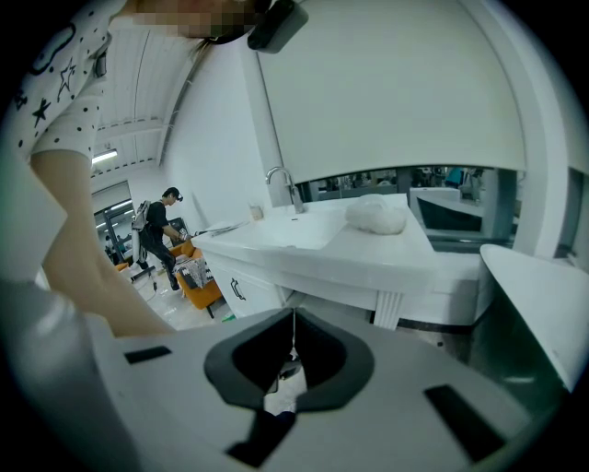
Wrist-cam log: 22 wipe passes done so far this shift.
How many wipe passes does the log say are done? 22 wipe passes
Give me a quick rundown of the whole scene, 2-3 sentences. Wide fisheye view of a bright white room, with a vanity unit in front of a window whose pale blind is mostly down. A crumpled whitish bundle sits on the counter, and someone's bare arm and patterned sleeve fill the left side. Further back, a person in dark clothes and a cap stands by an orange chair.
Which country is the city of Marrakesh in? Morocco
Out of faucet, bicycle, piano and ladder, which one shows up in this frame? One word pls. Faucet
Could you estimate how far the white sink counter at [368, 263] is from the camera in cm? 18.1 centimeters
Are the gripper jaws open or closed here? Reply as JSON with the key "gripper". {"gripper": "closed"}
